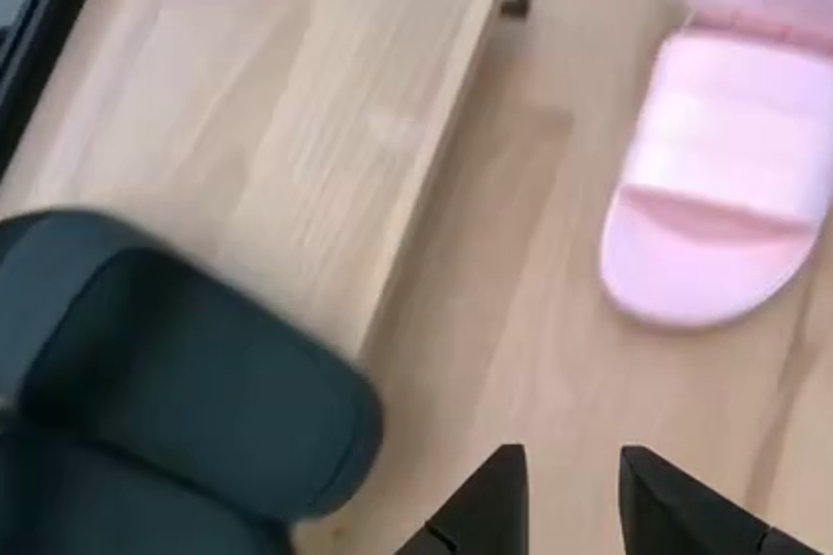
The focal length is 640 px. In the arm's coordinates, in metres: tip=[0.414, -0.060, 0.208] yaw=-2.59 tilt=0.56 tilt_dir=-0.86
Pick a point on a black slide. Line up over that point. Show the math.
Black slide: at (135, 356)
Spot straight below the gripper: (582, 483)
Offset right in the image ≈ -0.197 m
Offset up in the image ≈ 0.056 m
Image right, in the arm's axes = (cos(yaw), sin(yaw)) = (cos(-2.59), sin(-2.59)) = (-0.852, -0.524)
Image up, in the arm's axes = (-sin(yaw), cos(yaw)) = (0.524, -0.852)
Move = offset right · image right + offset up · image up = -0.197 · (-0.852, -0.524) + 0.056 · (0.524, -0.852) = (0.197, 0.056) m
Goal = tip + move = (0.414, -0.060) + (0.197, 0.056) = (0.611, -0.004) m
Length of the move = √(0.197² + 0.056²) = 0.205 m
Lined up before the move (within 0.02 m)? 0.205 ≥ 0.02, so no
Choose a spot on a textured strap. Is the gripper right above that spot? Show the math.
Textured strap: at (56, 261)
Spot straight below the gripper: (582, 483)
Offset right in the image ≈ -0.219 m
Offset up in the image ≈ 0.091 m
Image right, in the arm's axes = (cos(yaw), sin(yaw)) = (cos(-2.59), sin(-2.59)) = (-0.852, -0.524)
Image up, in the arm's axes = (-sin(yaw), cos(yaw)) = (0.524, -0.852)
Move = offset right · image right + offset up · image up = -0.219 · (-0.852, -0.524) + 0.091 · (0.524, -0.852) = (0.234, 0.037) m
Goal = tip + move = (0.414, -0.060) + (0.234, 0.037) = (0.648, -0.023) m
Length of the move = √(0.234² + 0.037²) = 0.237 m
Lined up (within 0.02 m)? 0.237 ≥ 0.02, so no
